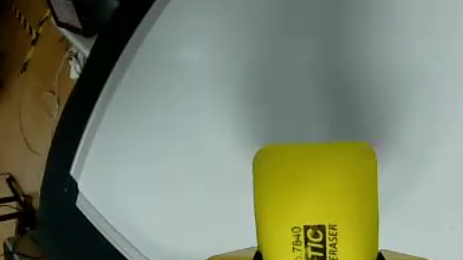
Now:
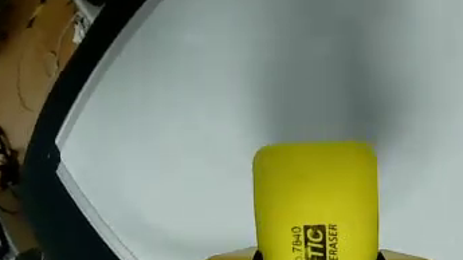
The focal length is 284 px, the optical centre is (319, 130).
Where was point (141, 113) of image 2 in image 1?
[155, 131]
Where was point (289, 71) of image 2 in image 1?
[300, 66]
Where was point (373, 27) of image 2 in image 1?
[377, 11]
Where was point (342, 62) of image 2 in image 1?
[352, 49]
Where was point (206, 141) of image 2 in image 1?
[226, 149]
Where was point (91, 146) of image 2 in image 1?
[108, 174]
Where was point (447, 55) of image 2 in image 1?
[453, 28]
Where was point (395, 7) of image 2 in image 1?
out of view
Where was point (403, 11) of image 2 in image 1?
out of view
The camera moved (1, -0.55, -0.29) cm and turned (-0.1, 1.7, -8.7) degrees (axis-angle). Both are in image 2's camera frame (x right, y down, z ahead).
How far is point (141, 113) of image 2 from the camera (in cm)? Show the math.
Same point in image 1: (155, 131)
Lens distortion: too large to triangulate
Estimated depth ≈ 19.8 cm
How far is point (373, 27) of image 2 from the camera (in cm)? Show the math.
Same point in image 1: (377, 11)
Lens distortion: too large to triangulate
Estimated depth ≈ 20.3 cm
